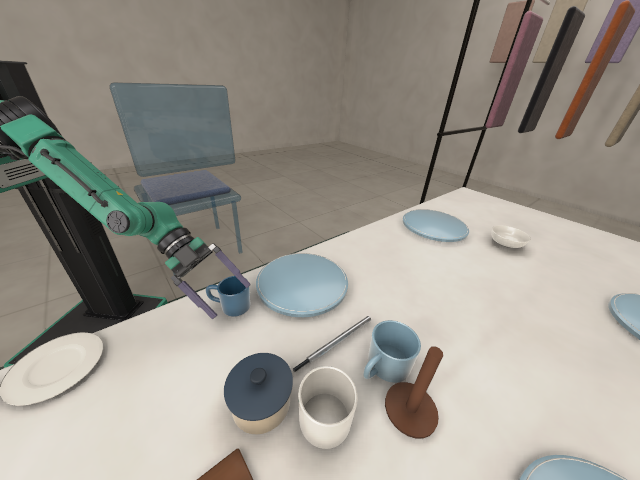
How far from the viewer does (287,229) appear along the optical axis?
2.49m

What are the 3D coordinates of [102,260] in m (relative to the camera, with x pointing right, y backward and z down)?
(-0.880, -1.067, 0.083)

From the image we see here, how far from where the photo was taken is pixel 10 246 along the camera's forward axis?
2.05 meters

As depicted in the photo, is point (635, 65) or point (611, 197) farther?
point (611, 197)

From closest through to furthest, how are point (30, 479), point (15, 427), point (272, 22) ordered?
point (30, 479) → point (15, 427) → point (272, 22)

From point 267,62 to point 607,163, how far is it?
4.83 meters

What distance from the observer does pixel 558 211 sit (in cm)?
317.9

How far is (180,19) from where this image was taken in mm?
3483

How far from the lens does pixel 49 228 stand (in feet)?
3.20

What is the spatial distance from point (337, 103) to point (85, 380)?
6.11 meters

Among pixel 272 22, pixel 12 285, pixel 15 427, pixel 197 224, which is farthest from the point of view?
pixel 272 22

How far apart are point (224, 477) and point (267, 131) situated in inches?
204.63

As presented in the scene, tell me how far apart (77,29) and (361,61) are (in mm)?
4198

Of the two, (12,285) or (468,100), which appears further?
(468,100)

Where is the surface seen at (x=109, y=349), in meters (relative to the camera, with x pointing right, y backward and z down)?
(-0.425, -0.533, 0.221)

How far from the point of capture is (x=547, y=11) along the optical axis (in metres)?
2.97

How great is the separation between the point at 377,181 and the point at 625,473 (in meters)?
3.62

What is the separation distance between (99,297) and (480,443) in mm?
1431

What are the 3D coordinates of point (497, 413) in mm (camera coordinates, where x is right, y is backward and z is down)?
(313, -465, 306)

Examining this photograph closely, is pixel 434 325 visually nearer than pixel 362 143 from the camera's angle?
Yes

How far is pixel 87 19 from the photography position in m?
2.99

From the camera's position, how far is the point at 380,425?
1.443 ft

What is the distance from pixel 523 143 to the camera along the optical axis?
3493 millimetres
